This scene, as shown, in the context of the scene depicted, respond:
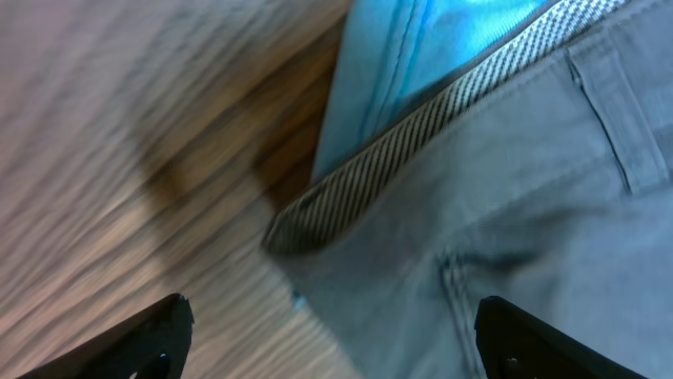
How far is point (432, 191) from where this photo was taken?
0.114 m

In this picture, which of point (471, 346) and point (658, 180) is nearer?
point (658, 180)

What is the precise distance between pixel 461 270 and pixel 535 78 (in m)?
0.069

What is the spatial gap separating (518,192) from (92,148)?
140 millimetres

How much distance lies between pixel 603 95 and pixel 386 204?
7.6cm

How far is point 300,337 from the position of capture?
0.477 ft

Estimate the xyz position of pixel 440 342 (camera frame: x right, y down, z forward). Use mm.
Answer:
(42, 61, 135)

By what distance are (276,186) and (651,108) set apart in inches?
4.83

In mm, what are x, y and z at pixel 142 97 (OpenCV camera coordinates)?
(-57, -27, 102)

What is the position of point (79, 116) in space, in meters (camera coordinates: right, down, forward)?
(-0.077, -0.022, 0.102)

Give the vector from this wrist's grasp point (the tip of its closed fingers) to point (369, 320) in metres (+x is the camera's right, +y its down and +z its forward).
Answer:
(0.014, 0.016, 0.036)

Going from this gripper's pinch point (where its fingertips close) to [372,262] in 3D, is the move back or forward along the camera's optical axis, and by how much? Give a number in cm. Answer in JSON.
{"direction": "forward", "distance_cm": 2.7}

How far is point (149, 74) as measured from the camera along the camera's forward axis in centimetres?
9.9

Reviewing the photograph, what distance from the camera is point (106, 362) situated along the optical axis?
6.1 cm

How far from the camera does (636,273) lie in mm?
127

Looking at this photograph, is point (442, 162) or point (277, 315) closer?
point (442, 162)

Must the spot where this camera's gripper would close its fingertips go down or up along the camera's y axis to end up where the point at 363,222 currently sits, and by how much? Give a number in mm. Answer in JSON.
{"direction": "up", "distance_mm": 23}

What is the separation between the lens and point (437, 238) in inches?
4.73

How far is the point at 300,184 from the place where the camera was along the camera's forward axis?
0.386 feet

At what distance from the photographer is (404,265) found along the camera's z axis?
12.3cm

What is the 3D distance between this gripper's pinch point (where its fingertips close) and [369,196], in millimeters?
39

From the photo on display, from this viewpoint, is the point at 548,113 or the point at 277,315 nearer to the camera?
the point at 548,113

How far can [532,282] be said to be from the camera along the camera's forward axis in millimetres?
127
